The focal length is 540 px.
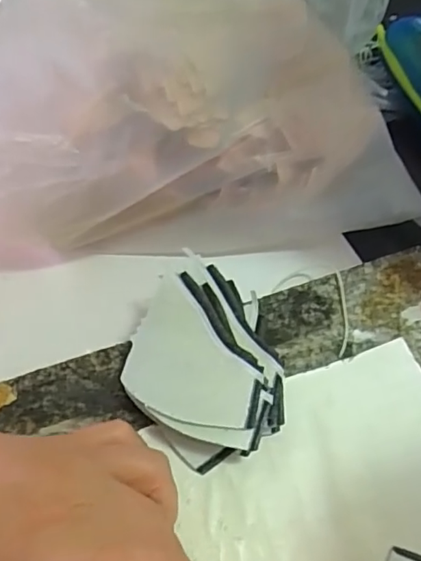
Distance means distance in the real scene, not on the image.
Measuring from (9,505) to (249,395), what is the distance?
12.4 centimetres

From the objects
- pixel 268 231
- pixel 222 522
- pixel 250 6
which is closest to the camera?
pixel 222 522

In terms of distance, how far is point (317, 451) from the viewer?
11.02 inches

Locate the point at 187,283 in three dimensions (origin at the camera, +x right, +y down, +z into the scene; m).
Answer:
(-0.013, 0.002, 0.311)

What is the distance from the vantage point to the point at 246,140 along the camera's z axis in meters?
0.335

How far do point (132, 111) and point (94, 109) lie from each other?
20 millimetres

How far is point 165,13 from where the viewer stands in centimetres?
27.9

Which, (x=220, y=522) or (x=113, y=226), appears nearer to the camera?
(x=220, y=522)

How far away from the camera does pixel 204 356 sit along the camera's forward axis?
0.944 ft

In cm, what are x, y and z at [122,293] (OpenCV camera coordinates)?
(-6.0, 1.0, 37.2)

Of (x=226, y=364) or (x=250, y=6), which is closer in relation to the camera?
(x=226, y=364)

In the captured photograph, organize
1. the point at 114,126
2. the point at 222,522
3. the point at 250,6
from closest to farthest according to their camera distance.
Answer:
the point at 222,522
the point at 114,126
the point at 250,6

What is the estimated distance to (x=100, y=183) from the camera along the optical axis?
1.055 feet

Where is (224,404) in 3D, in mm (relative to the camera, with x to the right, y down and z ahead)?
(7, 63, 272)

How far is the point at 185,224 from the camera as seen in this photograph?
0.378 m

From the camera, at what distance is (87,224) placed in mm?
351

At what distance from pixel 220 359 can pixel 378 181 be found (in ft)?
0.620

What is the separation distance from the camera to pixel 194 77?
297mm

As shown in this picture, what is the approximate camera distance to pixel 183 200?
36.4cm

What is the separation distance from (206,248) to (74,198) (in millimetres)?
102

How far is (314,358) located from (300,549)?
0.102 metres

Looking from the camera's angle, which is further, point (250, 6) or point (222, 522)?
point (250, 6)

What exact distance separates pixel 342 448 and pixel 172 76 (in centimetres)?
21.6
